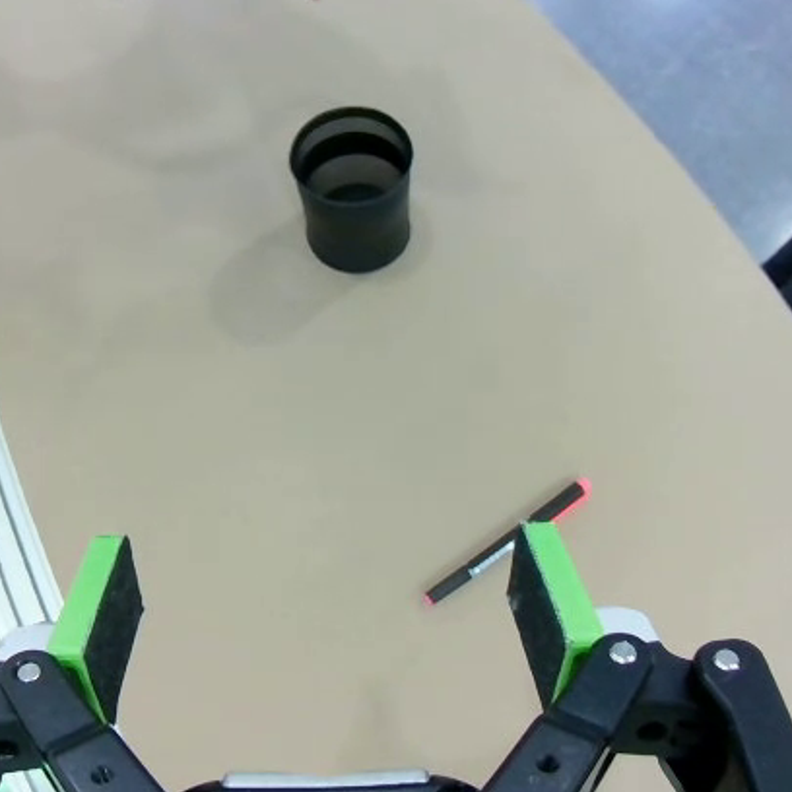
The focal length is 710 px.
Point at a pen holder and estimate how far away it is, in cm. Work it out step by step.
Position in the image: (348, 154)
Edge pixels: (351, 107), (351, 272)
Apparent span = 272 - 107 = 165 px
Physical span ~ 12.2 cm
Depth = focal length * physical span / apparent span = 710 * 12.2 / 165 = 52.5 cm
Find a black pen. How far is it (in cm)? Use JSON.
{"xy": [577, 494], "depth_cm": 44.8}
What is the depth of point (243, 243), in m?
0.55
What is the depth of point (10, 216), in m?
0.59
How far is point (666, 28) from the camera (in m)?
1.81
